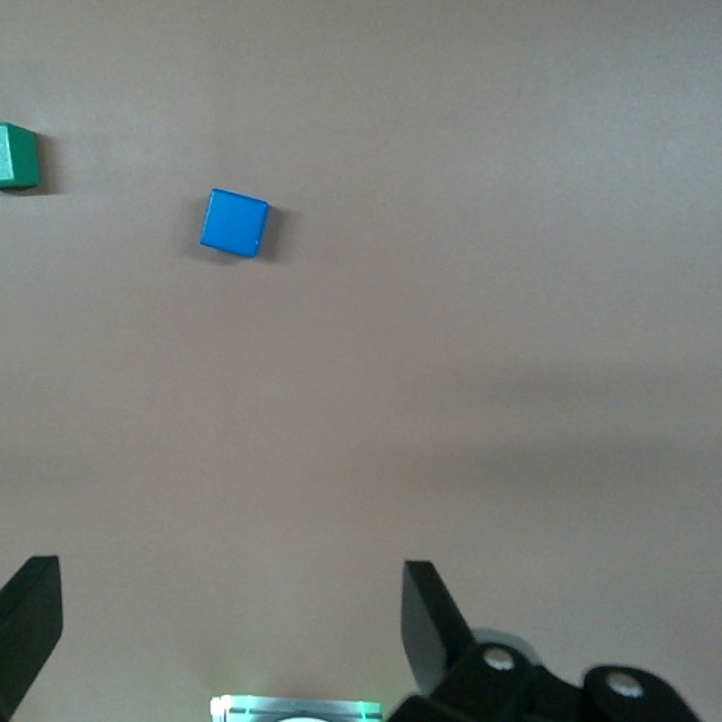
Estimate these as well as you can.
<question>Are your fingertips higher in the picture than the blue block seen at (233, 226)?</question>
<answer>no</answer>
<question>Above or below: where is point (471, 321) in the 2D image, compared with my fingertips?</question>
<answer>above</answer>
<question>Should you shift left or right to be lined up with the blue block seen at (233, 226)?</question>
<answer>left</answer>
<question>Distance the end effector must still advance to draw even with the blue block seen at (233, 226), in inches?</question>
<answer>13.4 in</answer>
